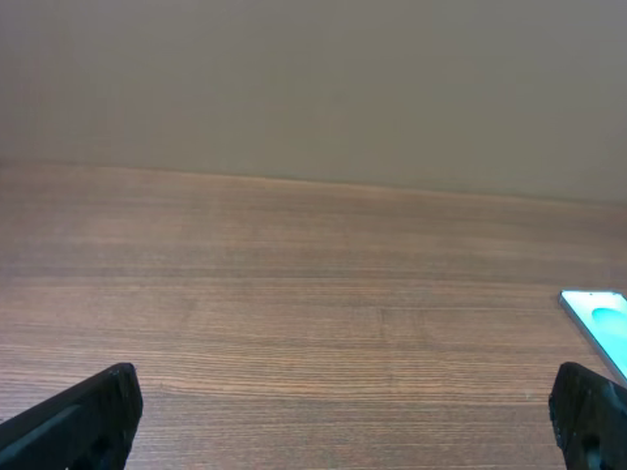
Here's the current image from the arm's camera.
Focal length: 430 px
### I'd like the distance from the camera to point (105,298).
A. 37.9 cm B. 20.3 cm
A

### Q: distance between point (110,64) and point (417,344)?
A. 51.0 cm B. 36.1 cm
A

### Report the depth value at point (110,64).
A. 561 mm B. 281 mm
A

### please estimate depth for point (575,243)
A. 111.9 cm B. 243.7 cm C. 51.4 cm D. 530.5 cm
C

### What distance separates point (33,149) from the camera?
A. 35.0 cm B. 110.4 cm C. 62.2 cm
C

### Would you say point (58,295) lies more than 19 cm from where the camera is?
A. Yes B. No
A

